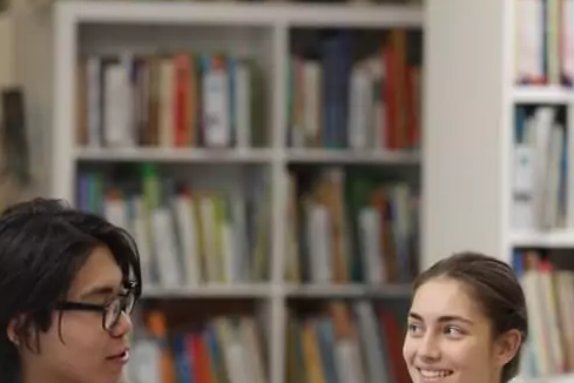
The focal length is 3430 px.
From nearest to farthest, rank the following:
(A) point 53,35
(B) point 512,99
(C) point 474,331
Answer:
(C) point 474,331
(B) point 512,99
(A) point 53,35

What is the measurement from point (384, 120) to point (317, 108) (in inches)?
8.7

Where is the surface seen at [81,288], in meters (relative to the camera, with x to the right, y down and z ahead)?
(-0.31, 0.15, 5.26)

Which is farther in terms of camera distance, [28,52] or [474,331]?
[28,52]

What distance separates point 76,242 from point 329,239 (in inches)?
183

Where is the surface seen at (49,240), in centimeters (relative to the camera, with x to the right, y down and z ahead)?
(-36, 7, 527)

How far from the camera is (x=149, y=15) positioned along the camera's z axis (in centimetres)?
958

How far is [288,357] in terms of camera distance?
9.93m

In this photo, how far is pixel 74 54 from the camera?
950 cm

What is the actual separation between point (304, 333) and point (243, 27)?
35.7 inches

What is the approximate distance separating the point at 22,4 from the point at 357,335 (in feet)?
7.17

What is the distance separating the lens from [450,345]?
5291 mm

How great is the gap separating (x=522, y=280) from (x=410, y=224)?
1759mm

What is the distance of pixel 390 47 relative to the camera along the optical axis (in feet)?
32.8

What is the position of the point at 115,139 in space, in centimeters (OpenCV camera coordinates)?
(-48, -15, 959)

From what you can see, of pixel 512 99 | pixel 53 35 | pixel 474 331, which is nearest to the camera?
pixel 474 331

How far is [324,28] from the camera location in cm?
1006

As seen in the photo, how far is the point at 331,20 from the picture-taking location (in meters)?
9.83

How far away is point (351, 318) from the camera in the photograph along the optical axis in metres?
9.99

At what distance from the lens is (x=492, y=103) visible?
827 cm

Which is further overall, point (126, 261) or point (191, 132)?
point (191, 132)

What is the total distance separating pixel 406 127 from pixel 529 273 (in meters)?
1.86
